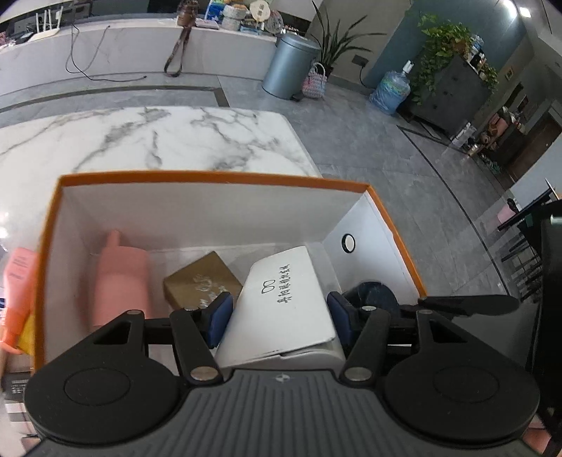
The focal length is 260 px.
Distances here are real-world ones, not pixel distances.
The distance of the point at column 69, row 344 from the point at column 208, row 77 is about 1.66 m.
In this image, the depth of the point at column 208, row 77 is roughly 1.37 m.
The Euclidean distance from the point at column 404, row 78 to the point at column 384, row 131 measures 0.70 m.
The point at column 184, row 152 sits 0.36 m from the camera.
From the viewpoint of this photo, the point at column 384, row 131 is 1.84 m away.
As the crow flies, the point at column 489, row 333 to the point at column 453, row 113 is 3.31 m.
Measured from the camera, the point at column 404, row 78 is 1.90 m away.
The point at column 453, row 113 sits 2.36 m from the camera.
